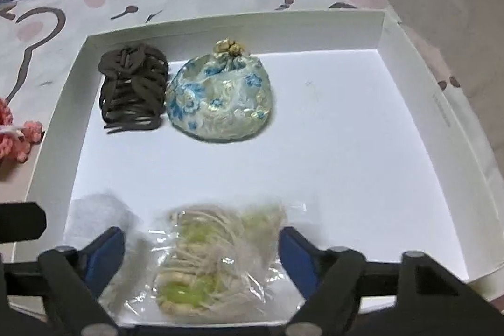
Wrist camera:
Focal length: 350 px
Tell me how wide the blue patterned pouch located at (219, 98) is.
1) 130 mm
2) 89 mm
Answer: 2) 89 mm
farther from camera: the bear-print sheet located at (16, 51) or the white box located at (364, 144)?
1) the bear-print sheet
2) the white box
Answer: 1) the bear-print sheet
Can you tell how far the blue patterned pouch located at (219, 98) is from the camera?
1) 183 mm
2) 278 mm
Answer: 2) 278 mm
